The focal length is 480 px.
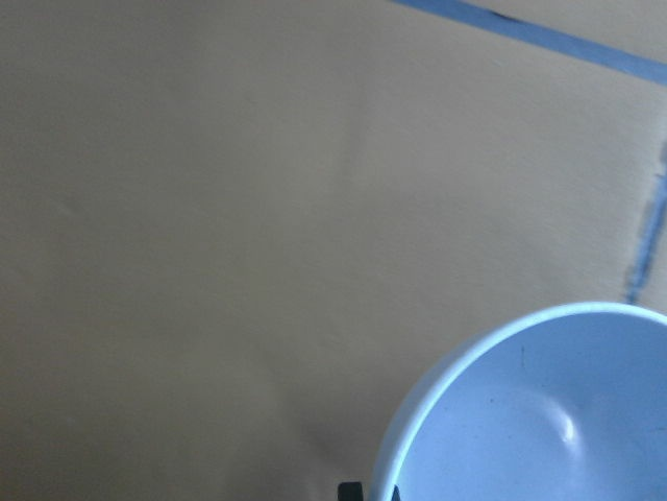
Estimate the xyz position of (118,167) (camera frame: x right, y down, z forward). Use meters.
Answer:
(-0.096, -0.038, 0.215)

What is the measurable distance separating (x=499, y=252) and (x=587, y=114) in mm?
80

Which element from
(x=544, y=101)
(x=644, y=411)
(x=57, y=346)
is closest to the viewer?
(x=644, y=411)

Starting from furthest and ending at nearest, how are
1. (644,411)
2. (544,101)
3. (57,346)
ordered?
1. (544,101)
2. (57,346)
3. (644,411)

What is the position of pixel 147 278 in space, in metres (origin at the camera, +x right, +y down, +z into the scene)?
(-0.083, 0.011, 0.215)

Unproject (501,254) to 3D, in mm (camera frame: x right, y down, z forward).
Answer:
(80, 0, 231)

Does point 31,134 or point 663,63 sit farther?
point 663,63

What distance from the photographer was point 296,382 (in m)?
0.220

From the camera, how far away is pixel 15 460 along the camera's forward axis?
0.686 ft

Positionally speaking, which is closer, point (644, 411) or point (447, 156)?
point (644, 411)

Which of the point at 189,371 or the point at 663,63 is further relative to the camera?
the point at 663,63

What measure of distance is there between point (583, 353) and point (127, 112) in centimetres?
21.4

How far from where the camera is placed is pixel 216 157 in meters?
0.219

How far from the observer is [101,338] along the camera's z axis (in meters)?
0.213

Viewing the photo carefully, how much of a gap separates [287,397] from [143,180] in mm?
117

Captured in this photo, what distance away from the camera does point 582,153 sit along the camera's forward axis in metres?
0.235

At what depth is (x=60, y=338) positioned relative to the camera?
0.212 m

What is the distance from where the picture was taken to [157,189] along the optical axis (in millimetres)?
216

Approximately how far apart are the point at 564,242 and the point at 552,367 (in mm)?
72

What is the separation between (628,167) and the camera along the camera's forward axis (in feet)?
0.776

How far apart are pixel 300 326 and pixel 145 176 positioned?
0.316ft

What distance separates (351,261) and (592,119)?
0.137 metres

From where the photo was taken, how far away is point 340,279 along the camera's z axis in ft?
0.731
